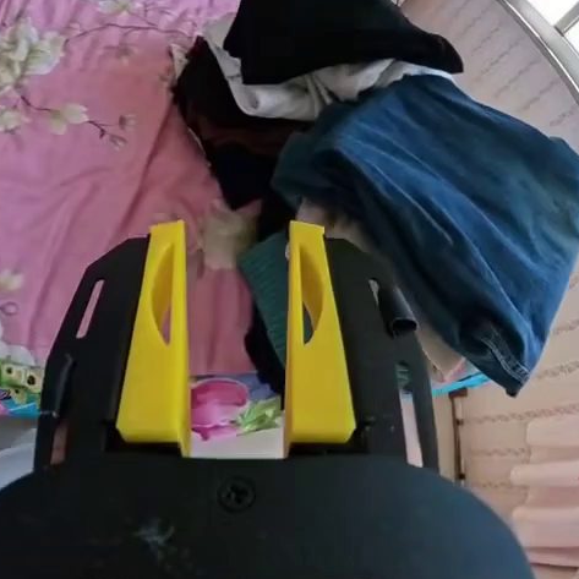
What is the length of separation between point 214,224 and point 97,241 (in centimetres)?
14.7

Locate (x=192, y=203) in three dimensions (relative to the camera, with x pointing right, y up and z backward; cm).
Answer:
(-12.2, 10.6, -41.2)

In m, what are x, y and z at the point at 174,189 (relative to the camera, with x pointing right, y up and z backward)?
(-0.145, 0.124, -0.403)

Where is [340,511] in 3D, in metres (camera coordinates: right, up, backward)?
(0.009, -0.035, -0.050)

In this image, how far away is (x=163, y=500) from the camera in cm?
4.8

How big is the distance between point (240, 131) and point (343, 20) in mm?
181

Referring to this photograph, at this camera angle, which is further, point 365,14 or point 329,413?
point 365,14

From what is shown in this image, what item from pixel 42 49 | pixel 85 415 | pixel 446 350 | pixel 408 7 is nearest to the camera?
pixel 85 415

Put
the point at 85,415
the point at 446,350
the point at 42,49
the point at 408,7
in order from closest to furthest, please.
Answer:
the point at 85,415 → the point at 446,350 → the point at 42,49 → the point at 408,7

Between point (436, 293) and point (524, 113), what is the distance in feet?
4.45

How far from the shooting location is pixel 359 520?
0.161 ft

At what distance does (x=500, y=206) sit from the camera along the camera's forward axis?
0.973ft

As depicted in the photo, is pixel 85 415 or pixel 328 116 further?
pixel 328 116

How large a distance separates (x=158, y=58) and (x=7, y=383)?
517mm

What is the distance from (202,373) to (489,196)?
1.166 ft

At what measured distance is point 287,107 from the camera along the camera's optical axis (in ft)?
1.18

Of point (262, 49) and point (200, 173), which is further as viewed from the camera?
point (200, 173)

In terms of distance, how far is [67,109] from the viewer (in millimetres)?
351

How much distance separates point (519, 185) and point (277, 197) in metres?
0.28

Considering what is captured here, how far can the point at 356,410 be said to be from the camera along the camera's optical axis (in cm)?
7.0

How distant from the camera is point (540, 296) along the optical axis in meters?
0.27

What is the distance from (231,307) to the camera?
1.330 feet

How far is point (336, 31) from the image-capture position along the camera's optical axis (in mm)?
298
